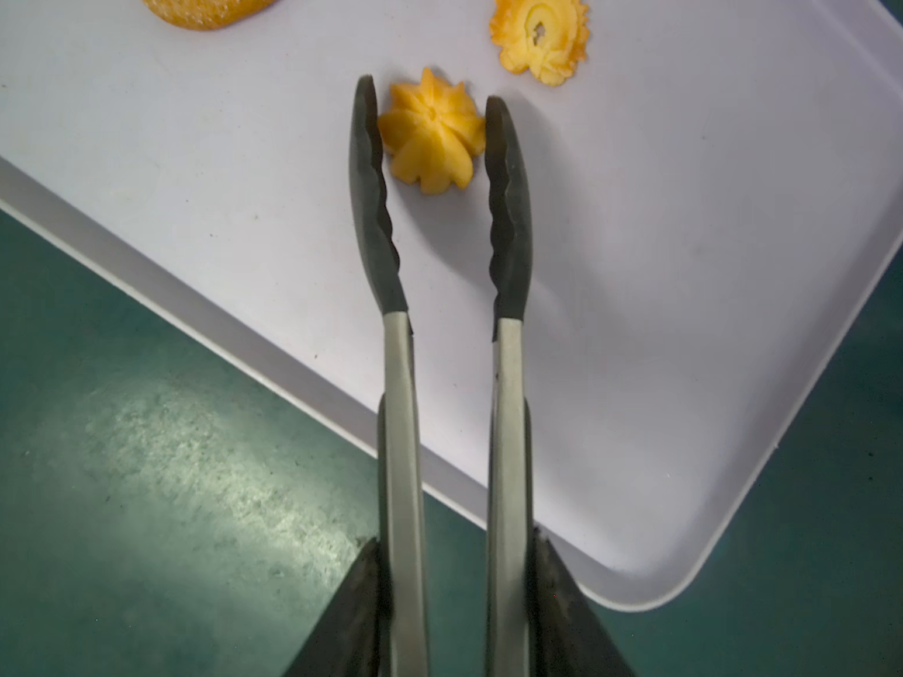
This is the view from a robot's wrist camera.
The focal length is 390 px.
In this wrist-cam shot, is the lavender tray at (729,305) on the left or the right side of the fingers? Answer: right
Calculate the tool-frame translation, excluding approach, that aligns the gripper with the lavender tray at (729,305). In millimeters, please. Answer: right by 126 millimeters, up by 20 millimeters
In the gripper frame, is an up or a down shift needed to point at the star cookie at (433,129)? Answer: up
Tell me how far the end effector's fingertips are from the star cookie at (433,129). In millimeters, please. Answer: around 139 millimeters
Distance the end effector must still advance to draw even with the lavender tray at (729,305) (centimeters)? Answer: around 10.9 centimeters
